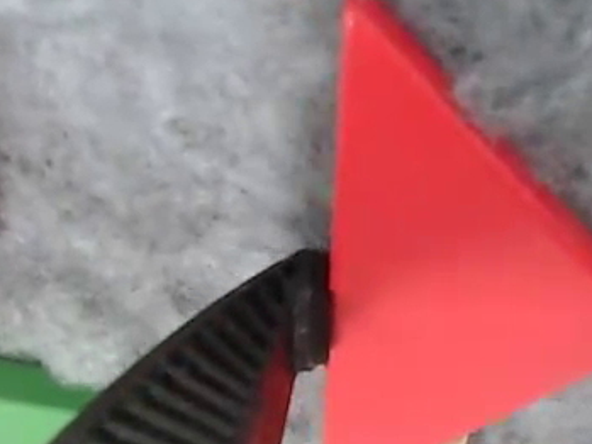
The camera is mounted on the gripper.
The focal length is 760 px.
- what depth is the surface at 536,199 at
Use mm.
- 97 mm
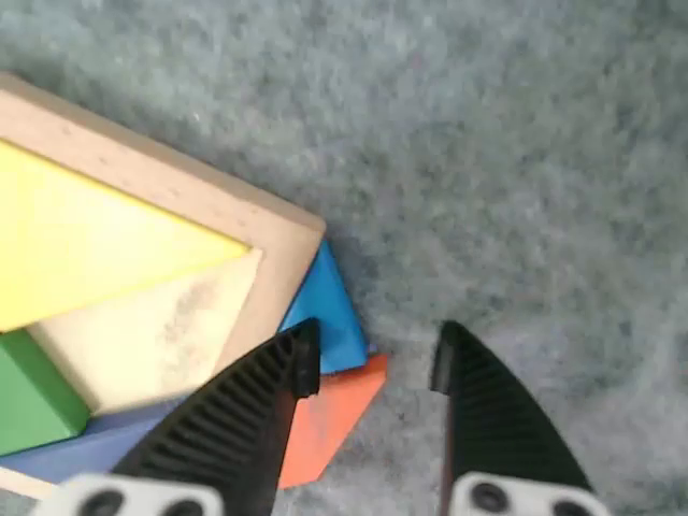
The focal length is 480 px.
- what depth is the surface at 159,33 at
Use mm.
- 97 mm
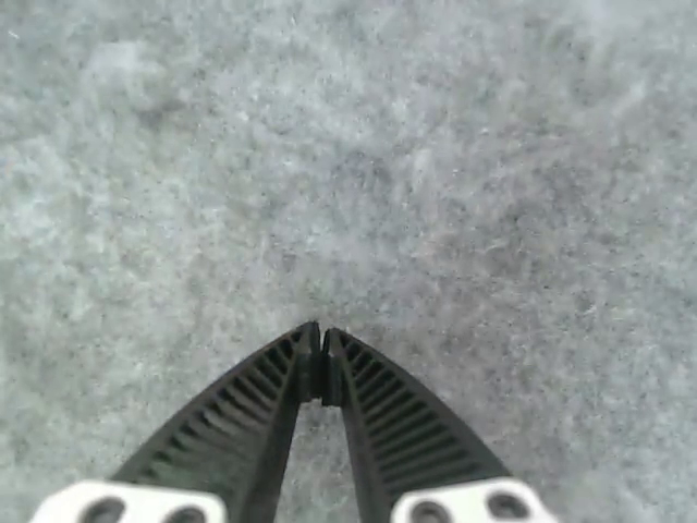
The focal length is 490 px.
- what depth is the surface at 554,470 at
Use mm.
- 139 mm
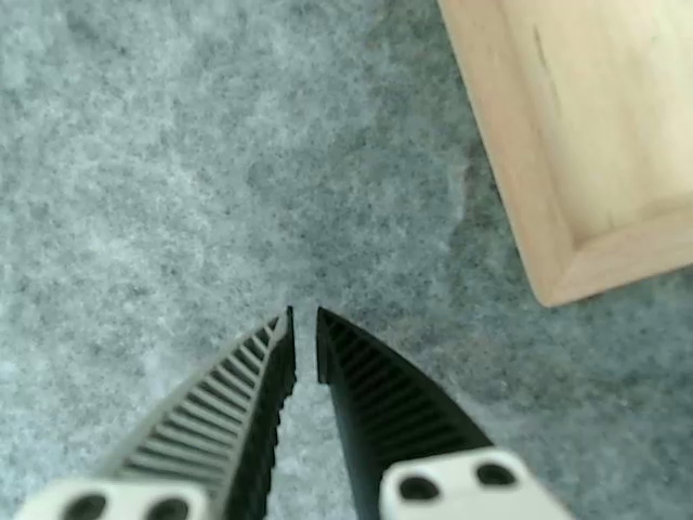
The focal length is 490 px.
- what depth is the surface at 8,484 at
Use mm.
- 148 mm
